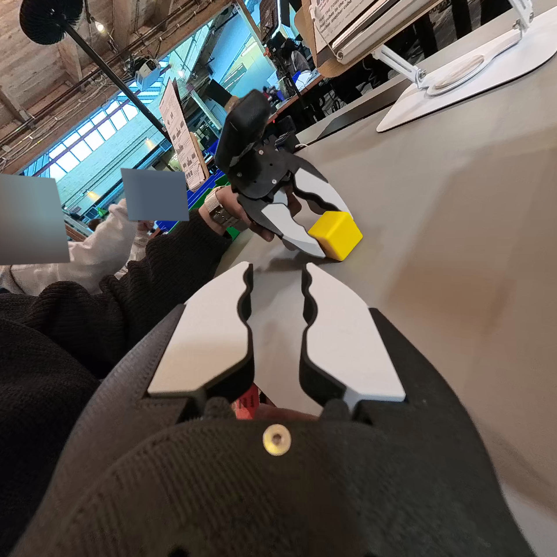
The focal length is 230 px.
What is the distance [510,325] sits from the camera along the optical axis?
0.143 meters

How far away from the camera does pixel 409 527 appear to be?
4.0 cm

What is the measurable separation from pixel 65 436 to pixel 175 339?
255mm

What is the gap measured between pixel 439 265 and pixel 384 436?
0.189 metres

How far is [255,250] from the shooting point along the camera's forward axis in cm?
46.4

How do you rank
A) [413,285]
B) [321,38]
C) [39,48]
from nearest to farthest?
[413,285], [321,38], [39,48]

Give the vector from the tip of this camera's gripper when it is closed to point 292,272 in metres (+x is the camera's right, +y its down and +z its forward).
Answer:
(0.020, -0.001, 0.185)

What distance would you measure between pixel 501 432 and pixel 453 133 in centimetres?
33.7

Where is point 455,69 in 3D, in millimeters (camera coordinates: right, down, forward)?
(290, -342, 382)

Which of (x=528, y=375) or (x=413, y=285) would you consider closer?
(x=528, y=375)

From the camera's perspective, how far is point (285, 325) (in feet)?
0.887

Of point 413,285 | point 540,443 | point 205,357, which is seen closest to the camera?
point 205,357

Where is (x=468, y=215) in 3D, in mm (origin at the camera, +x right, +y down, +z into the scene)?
(170, -56, 209)

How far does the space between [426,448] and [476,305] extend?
15.1 centimetres

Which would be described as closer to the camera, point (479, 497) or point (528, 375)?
point (479, 497)

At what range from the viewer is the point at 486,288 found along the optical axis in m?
0.164

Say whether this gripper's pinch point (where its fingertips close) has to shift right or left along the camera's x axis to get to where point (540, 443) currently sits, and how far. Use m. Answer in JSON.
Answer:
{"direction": "right", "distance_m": 0.122}

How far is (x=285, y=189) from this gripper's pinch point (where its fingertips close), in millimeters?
200

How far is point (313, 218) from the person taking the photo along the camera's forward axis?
0.393m

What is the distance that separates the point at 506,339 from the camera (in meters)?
0.140

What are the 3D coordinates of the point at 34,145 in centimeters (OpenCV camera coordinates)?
(-471.3, -256.5, 450.6)

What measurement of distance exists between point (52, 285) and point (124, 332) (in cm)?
10.8

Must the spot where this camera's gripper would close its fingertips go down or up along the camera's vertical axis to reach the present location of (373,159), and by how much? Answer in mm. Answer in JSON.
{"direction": "up", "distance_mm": 191}

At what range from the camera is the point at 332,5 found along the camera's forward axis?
34.2 centimetres

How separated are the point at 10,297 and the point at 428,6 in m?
0.646

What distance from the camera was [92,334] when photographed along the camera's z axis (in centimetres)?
31.8

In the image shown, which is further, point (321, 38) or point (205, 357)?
point (321, 38)
